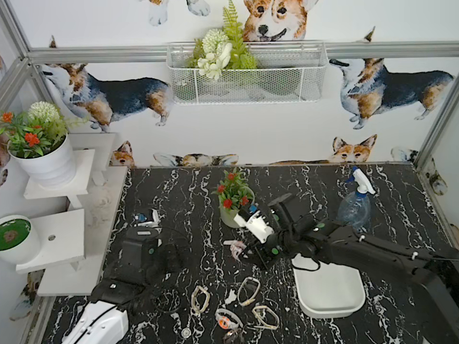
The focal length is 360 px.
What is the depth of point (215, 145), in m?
1.23
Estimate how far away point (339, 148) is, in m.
1.24
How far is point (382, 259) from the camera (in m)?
0.56
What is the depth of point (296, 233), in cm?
71.5
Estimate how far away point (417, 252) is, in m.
0.54
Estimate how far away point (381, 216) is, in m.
1.11
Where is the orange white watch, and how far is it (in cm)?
(226, 320), 86.8 cm
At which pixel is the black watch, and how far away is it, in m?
(234, 340), 0.867 m
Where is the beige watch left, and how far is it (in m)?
(194, 305), 0.916 m
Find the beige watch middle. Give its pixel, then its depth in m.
(248, 290), 0.948 m
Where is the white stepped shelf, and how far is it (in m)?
(62, 243), 0.860 m
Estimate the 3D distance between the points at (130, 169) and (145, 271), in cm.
69.3
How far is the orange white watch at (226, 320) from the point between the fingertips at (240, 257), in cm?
15.4
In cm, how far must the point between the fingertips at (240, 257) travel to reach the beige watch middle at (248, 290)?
12.2
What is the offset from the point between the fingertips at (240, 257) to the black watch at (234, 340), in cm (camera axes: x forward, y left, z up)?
-1.3, 1.3, -19.9
